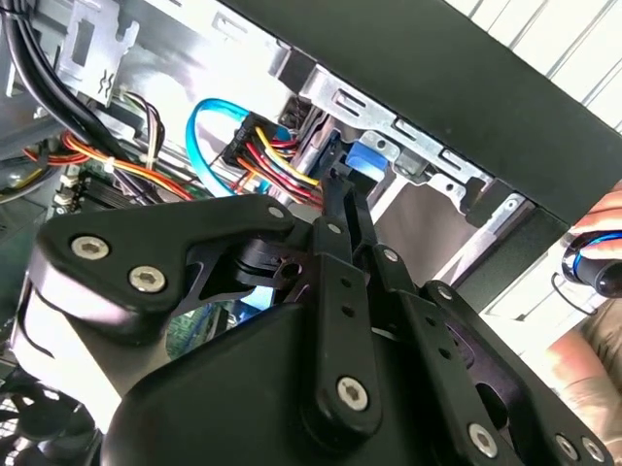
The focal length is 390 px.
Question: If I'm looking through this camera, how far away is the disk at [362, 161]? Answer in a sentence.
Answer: Measured from the camera, the disk at [362, 161] is 0.154 meters away.

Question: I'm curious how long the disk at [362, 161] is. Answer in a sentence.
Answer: The longest measurement of the disk at [362, 161] is around 0.017 meters.

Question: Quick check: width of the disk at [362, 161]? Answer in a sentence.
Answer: Side to side, the width of the disk at [362, 161] is about 0.011 meters.

